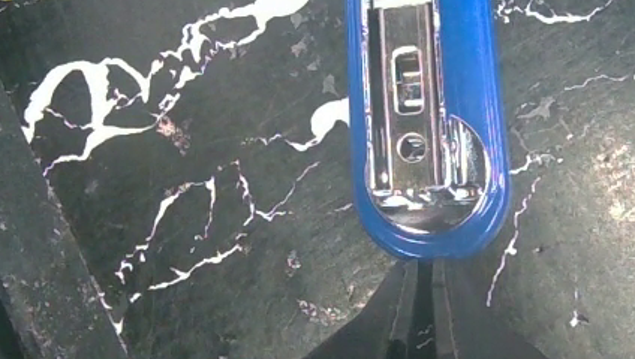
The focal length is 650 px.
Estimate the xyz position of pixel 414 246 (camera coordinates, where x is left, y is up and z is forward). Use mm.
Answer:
(-22, -15, 142)

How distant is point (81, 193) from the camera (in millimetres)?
182

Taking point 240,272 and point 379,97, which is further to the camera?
point 240,272

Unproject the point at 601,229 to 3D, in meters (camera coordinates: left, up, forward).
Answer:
(-0.065, -0.012, 0.142)

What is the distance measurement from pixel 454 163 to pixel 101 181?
0.097 meters

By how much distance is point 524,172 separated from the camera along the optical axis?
0.148 metres

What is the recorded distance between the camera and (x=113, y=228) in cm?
17.9

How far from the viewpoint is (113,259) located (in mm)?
178

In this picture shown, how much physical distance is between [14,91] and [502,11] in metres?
0.132

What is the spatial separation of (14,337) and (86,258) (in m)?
0.038

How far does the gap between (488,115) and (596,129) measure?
2.9 centimetres

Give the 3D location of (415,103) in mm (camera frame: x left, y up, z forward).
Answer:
(-20, 15, 131)

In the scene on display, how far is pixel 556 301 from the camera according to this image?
5.65 inches

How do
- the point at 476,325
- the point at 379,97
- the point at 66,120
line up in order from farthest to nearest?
the point at 66,120 → the point at 379,97 → the point at 476,325

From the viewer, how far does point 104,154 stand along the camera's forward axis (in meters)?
0.181

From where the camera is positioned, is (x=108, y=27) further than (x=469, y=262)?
Yes

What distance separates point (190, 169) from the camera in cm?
17.3

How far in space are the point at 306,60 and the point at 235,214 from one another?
0.140 feet

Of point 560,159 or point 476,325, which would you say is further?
point 560,159

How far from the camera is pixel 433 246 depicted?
142 millimetres

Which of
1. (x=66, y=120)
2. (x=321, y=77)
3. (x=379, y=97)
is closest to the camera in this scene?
(x=379, y=97)

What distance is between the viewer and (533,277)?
0.145 m

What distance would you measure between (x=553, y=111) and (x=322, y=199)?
0.060 metres
